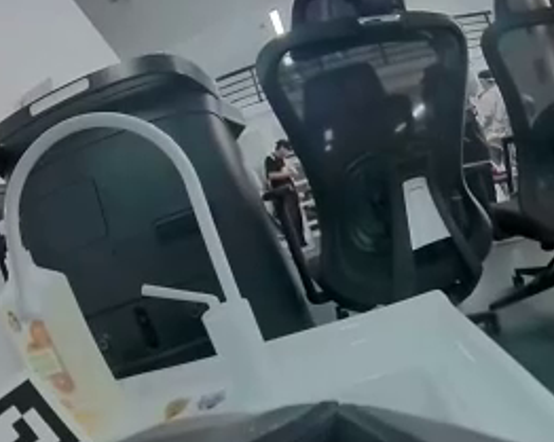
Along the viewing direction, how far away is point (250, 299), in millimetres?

approx. 624 millimetres

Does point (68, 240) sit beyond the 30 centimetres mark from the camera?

yes

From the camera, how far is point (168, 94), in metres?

approx. 0.612 metres

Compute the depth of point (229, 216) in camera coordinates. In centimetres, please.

approx. 63.1 centimetres

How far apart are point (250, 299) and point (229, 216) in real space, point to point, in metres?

approx. 0.165 metres

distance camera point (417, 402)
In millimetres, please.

approx. 268 millimetres

